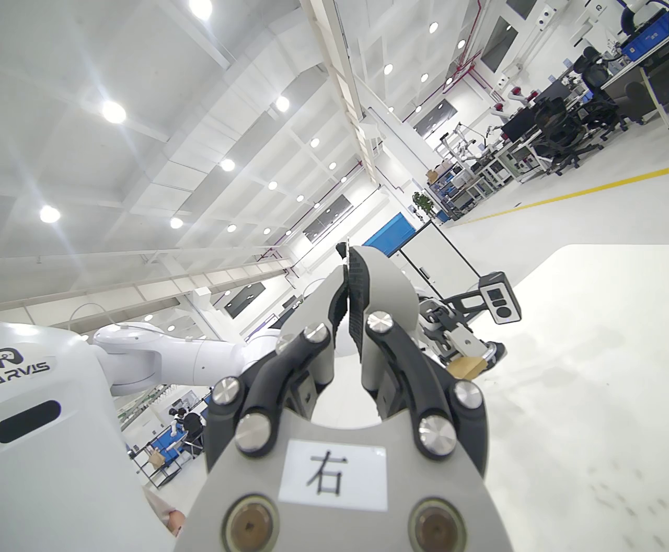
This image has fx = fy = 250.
In this photo, of pixel (84, 364) and the lock near (468, 367), the one closer to the camera is the lock near (468, 367).
Measured from the camera, the farther of pixel (210, 200) and pixel (243, 288) is pixel (243, 288).
Of pixel (196, 205) and pixel (221, 412), the camera is closer to pixel (221, 412).
Pixel (364, 43) appears at a camera distance of 3.49 m.
Seen from the camera, pixel (226, 177) lies at a depth of 4.06 m.
The distance from pixel (196, 205) to the lock near (468, 367) is 4.68 m.
The estimated distance from pixel (243, 288) to pixel (84, 364) is 5.93 m.
